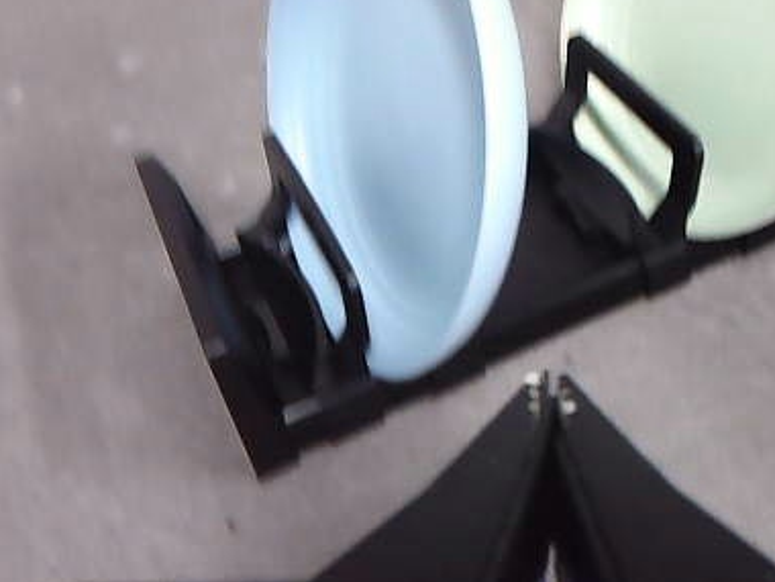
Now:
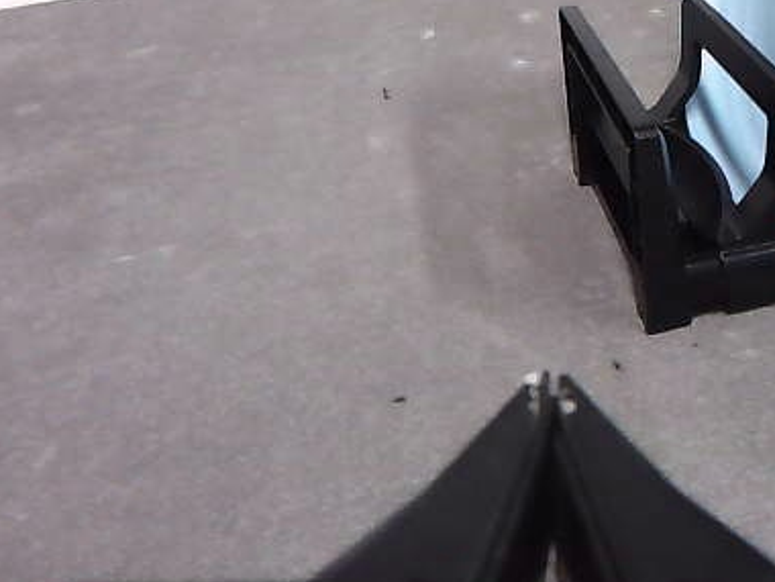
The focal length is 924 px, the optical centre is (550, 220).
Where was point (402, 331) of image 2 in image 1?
[17, 521]
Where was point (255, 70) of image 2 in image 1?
out of view
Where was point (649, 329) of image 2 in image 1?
[261, 479]
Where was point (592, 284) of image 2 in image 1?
[207, 430]
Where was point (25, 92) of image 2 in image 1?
out of view
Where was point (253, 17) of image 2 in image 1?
out of view
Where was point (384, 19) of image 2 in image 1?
out of view
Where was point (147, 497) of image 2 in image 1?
out of view
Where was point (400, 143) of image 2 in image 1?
out of view
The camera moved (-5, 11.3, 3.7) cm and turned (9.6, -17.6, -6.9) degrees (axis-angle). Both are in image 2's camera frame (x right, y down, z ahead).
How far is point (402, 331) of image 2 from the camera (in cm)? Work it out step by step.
Match in image 1: (17, 521)
Lens distortion: small
Corrected for the turn = (17, 521) rotated by (-9.6, 17.6, 6.9) degrees = (289, 606)
Disparity in y = 606 - 331 = 275 px
Pixels from centre = 606 - 220 = 386 px
Depth = (focal length * move down - pixels from centre * move ahead) / disparity = (924 * 11.3 - 386 * 3.7) / 275 = (10441.2 - 1428.2) / 275 = 9013 / 275 = 32.8 cm
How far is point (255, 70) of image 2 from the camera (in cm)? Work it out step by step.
Match in image 1: out of view, so can't triangulate
Depth by eye ≈ 54.3 cm
